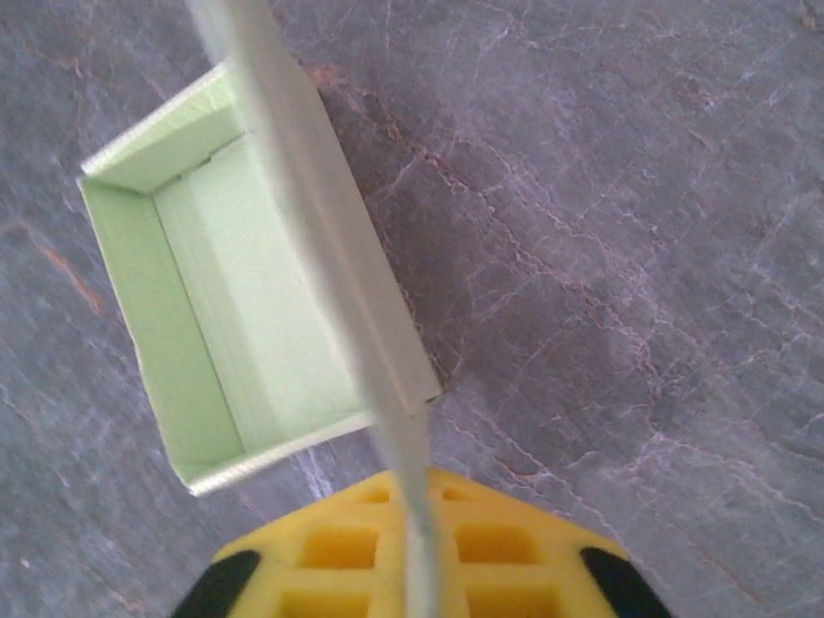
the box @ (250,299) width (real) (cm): 11.4
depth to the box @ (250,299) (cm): 23.5
